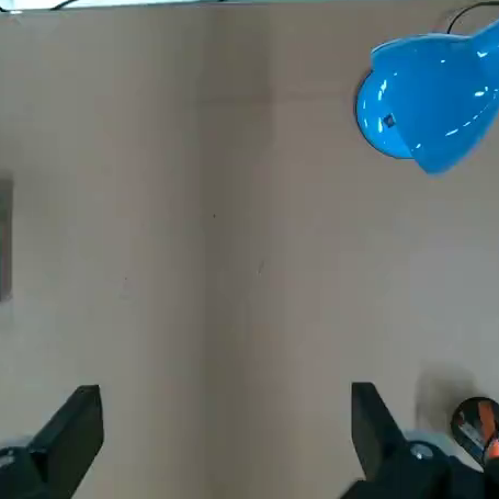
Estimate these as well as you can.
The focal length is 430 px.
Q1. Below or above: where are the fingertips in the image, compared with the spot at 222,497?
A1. above

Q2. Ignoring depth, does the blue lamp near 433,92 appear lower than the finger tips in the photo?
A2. no

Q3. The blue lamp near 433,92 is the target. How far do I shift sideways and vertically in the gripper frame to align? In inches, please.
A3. right: 5.1 / up: 5.4

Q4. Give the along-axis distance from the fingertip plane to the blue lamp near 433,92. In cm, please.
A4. 14.6

